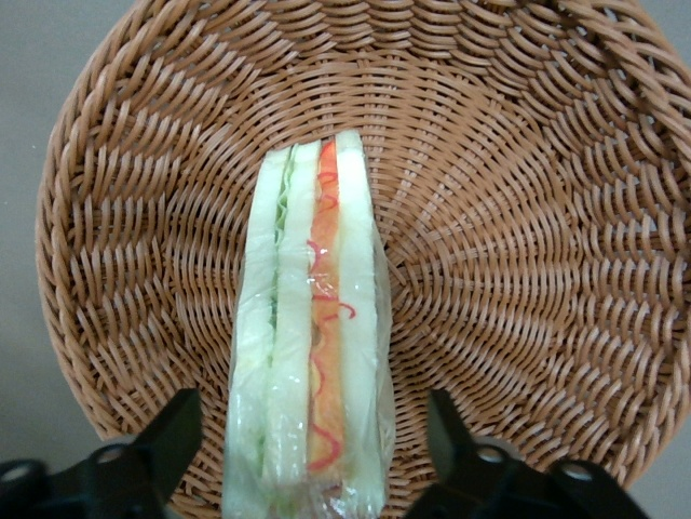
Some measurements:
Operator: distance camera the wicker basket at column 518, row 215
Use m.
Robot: 0.205 m.
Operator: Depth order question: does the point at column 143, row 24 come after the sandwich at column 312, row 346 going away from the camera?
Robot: Yes.
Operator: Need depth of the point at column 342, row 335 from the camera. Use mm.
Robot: 138 mm.
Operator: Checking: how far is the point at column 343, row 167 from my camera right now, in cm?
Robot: 16.9 cm.
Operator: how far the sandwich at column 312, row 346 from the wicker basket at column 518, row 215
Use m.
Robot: 0.128 m.
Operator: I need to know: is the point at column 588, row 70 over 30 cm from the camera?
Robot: No.
